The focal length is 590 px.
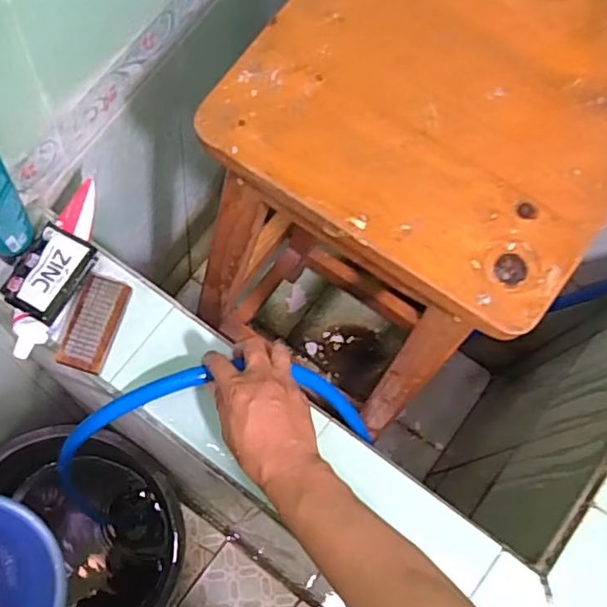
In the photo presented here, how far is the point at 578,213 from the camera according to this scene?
49.7 centimetres

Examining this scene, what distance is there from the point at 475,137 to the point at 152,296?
32.4cm

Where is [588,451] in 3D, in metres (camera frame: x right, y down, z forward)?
(0.294, 0.169, 0.691)

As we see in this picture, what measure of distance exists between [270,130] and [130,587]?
96.1 centimetres

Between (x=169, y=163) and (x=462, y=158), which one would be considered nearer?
(x=462, y=158)

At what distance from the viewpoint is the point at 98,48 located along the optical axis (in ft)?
2.044

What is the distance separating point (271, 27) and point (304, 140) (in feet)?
0.344

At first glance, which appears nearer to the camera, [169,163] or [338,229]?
[338,229]

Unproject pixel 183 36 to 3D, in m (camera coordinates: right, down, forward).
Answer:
(-0.155, -0.306, 0.766)

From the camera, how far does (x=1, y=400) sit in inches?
31.72

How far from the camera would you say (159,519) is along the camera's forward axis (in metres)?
1.028

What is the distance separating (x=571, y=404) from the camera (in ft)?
2.768

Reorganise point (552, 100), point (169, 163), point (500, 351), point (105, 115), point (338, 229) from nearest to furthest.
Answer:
point (338, 229) < point (552, 100) < point (105, 115) < point (169, 163) < point (500, 351)

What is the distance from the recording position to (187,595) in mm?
1180

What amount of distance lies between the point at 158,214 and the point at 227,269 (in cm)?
38.5

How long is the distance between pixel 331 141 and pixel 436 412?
0.892 meters

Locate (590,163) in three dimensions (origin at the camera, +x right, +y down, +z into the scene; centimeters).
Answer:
(20.0, -9.2, 52.0)

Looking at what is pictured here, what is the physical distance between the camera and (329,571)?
40.8 cm

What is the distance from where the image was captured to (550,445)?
0.794m

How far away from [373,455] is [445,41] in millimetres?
357

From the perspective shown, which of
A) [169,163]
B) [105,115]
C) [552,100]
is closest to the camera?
[552,100]

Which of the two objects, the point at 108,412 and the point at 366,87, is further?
the point at 108,412

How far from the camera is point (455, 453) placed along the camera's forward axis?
122.5cm
